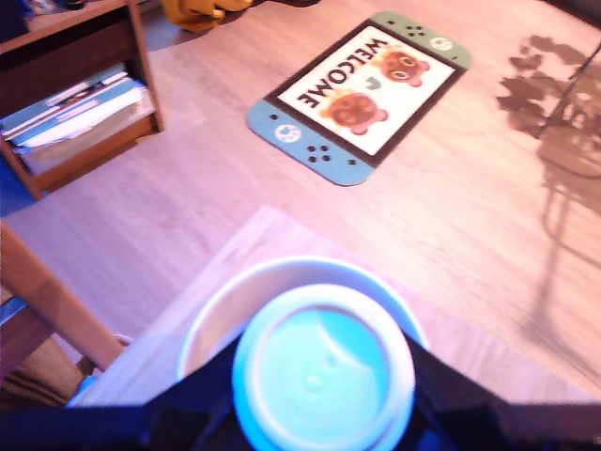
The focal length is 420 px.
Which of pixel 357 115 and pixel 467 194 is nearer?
pixel 467 194

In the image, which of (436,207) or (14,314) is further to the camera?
(436,207)

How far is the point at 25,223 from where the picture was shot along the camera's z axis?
107.4 centimetres

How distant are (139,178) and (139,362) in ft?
3.492

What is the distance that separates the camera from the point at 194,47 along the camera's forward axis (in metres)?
1.515

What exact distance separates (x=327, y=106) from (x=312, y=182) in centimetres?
32.3

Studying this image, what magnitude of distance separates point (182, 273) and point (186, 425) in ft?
3.344

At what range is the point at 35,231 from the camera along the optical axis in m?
1.063

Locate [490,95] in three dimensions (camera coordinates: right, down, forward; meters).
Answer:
(0.677, -0.486, 1.543)

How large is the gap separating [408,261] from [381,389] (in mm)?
1082

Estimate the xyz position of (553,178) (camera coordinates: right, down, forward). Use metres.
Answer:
(0.793, -0.163, 1.352)

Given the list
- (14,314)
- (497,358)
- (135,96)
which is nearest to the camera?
(497,358)

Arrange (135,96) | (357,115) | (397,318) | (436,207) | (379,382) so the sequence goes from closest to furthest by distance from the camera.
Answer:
(379,382) < (397,318) < (135,96) < (436,207) < (357,115)

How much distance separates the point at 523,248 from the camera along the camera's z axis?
1193 mm

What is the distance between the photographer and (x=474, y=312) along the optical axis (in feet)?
3.510

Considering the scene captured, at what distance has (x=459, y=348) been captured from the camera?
22.7 cm

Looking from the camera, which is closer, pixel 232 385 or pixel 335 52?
pixel 232 385

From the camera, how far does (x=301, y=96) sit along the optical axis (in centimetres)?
142.4

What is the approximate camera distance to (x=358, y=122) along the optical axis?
1.382 meters

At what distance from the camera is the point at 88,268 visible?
3.362 feet

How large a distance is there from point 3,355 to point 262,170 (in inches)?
37.40

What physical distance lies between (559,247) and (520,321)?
0.289 meters

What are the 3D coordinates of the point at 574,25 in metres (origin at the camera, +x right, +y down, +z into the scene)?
(1.202, -0.905, 1.879)
